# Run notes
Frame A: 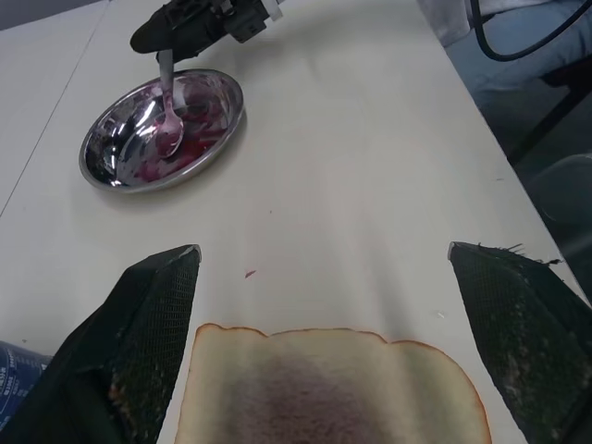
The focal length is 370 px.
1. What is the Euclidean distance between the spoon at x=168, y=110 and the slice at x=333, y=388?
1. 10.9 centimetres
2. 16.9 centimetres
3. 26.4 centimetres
3. 26.4 centimetres
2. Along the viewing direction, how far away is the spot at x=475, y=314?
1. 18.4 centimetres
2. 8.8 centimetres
2. 8.8 centimetres
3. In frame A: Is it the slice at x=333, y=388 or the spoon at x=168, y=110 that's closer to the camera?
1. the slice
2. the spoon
1. the slice
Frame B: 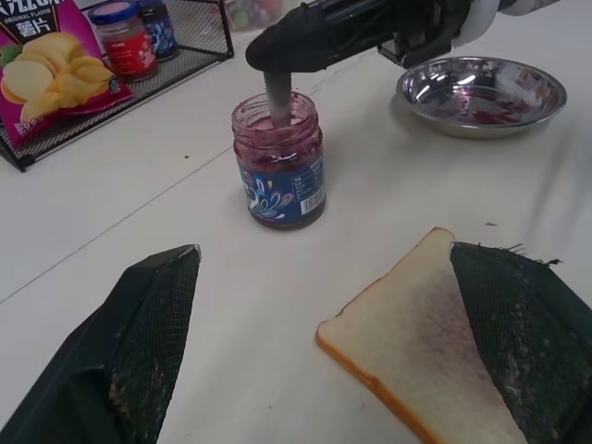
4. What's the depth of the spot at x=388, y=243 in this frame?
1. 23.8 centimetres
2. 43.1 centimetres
1. 23.8 centimetres
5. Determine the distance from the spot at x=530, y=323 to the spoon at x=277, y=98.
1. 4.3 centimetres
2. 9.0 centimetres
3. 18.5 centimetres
3. 18.5 centimetres
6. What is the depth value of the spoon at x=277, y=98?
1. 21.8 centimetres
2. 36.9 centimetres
1. 21.8 centimetres
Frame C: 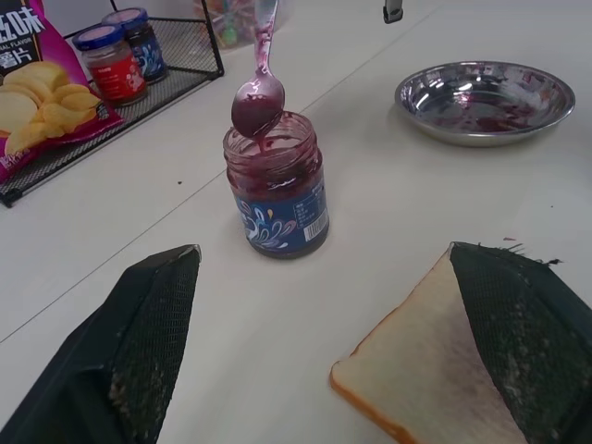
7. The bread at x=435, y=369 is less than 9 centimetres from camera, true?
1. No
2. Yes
1. No
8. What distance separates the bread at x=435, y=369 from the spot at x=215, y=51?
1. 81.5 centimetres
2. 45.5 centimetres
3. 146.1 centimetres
2. 45.5 centimetres
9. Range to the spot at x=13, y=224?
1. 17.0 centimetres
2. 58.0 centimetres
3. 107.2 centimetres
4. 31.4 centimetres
4. 31.4 centimetres
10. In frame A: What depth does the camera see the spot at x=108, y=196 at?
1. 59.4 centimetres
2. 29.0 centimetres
2. 29.0 centimetres
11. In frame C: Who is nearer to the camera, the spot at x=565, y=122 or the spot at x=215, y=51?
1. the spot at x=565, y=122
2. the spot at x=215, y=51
1. the spot at x=565, y=122
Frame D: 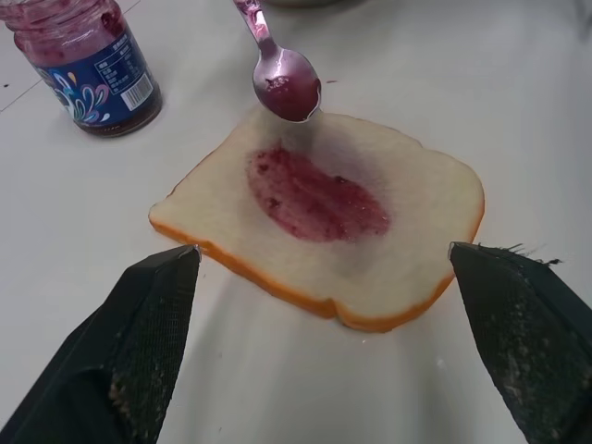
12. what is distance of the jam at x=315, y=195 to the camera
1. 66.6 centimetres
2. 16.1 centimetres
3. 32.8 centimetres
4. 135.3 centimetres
2. 16.1 centimetres
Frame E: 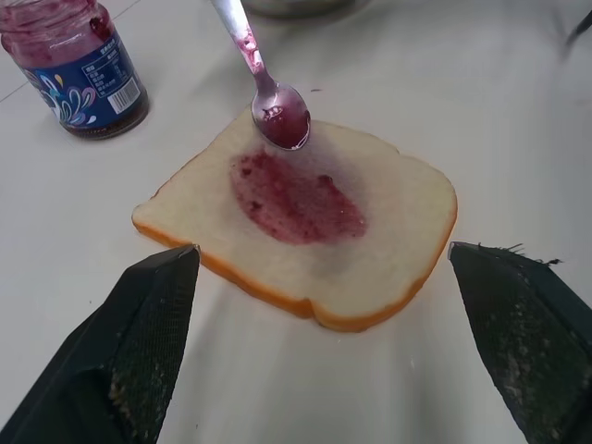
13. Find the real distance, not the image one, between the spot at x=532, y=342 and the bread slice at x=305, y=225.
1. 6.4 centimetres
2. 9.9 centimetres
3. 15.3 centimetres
2. 9.9 centimetres
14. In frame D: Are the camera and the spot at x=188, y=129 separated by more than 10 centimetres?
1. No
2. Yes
2. Yes
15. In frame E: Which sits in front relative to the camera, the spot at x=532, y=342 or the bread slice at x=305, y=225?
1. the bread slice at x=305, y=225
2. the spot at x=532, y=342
2. the spot at x=532, y=342
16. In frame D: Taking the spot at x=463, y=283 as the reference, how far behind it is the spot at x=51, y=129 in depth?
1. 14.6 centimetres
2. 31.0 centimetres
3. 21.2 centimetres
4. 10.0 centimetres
1. 14.6 centimetres
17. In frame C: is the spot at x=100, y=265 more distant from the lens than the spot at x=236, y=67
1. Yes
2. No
2. No
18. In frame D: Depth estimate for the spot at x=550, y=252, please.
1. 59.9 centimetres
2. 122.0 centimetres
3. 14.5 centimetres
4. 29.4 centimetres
3. 14.5 centimetres
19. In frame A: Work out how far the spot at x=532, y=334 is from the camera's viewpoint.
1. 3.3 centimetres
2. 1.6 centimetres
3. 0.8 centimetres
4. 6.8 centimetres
4. 6.8 centimetres
